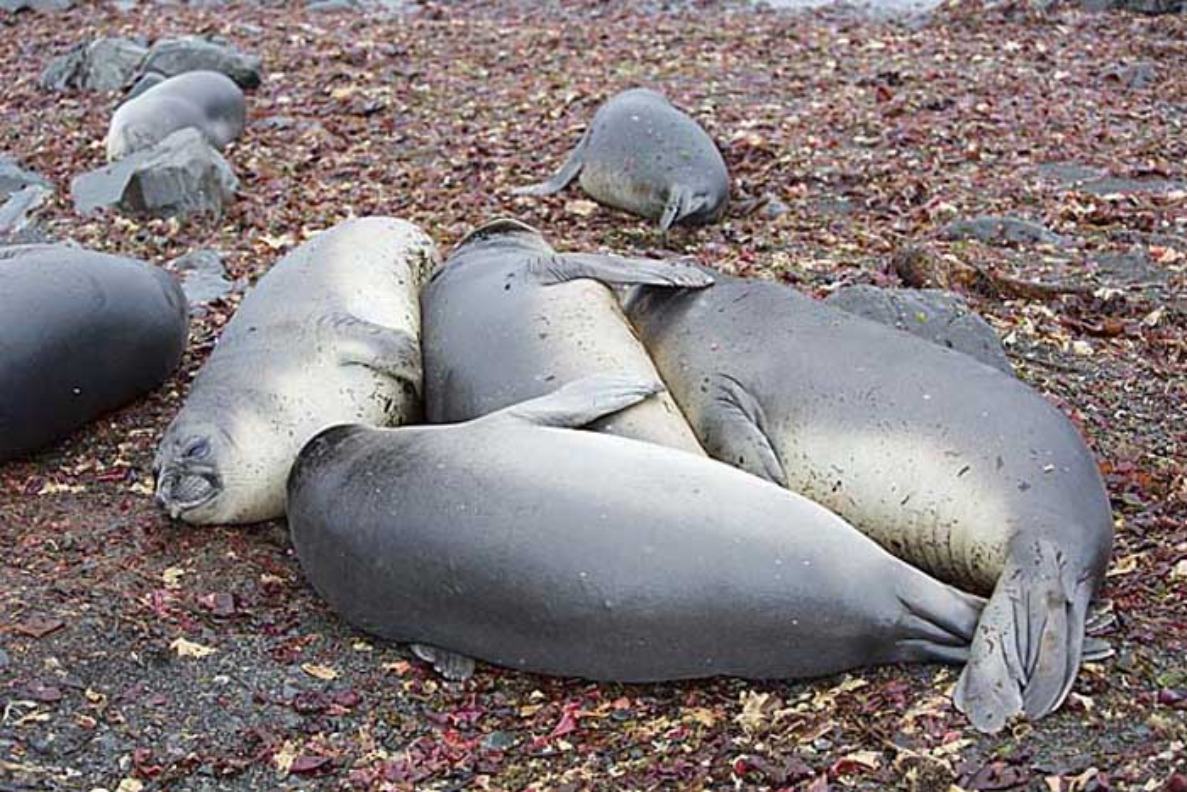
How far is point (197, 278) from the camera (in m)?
7.414
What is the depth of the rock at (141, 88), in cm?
1114.1
